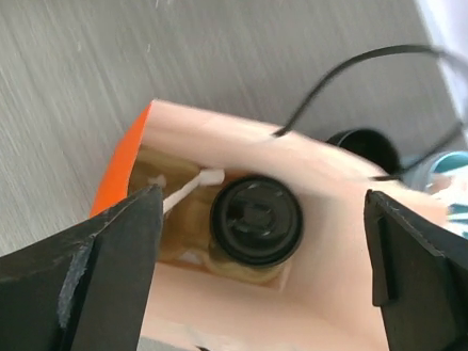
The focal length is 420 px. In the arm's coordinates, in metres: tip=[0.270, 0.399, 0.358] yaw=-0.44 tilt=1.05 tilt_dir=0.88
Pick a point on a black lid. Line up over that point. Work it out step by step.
Black lid: at (255, 211)
Spot straight below the gripper: (144, 197)
Gap right in the image ≈ 0.084 m
Gap up in the image ≈ -0.011 m
Image right, in the arm's axes = (cos(yaw), sin(yaw)) = (cos(-0.44), sin(-0.44)) = (0.905, -0.426)
Image up, in the arm's axes = (-sin(yaw), cos(yaw)) = (0.426, 0.905)
Move = gap right · image right + gap up · image up = 0.084 · (0.905, -0.426) + (-0.011) · (0.426, 0.905) = (0.071, -0.046) m
Target = tip + move = (0.270, 0.399) + (0.071, -0.046) = (0.341, 0.353) m
Distance to move = √(0.071² + (-0.046)²) = 0.085 m
Lined up before the move (within 0.02 m)? 0.085 ≥ 0.02, so no
